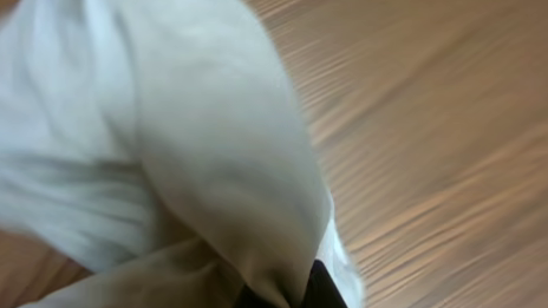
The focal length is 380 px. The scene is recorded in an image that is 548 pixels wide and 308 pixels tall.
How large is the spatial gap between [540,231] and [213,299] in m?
0.305

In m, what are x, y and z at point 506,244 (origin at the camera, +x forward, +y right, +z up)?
(0.346, 0.216, -0.085)

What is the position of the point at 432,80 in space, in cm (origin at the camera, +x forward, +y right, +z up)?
(35.5, 15.2, 7.0)

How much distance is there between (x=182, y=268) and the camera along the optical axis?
1.041 feet

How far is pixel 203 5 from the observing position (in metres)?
0.345

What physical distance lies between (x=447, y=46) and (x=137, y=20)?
289 mm

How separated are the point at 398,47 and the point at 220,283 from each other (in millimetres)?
264

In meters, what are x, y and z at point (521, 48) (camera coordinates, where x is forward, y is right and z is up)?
(0.366, 0.248, 0.106)

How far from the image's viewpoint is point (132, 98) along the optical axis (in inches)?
13.03

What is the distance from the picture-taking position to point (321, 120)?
344mm

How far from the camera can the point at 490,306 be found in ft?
1.115

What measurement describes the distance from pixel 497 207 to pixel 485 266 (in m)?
0.056

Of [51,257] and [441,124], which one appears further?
[441,124]

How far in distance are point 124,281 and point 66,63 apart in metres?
0.188

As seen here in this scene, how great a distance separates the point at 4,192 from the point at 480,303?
16.54 inches

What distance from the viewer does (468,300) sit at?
1.112ft

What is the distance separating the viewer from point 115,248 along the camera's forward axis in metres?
0.320

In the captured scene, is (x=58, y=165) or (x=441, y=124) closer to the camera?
(x=58, y=165)

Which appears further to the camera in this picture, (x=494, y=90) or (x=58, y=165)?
(x=494, y=90)

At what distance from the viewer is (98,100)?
327 mm

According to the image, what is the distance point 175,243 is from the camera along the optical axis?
0.322m
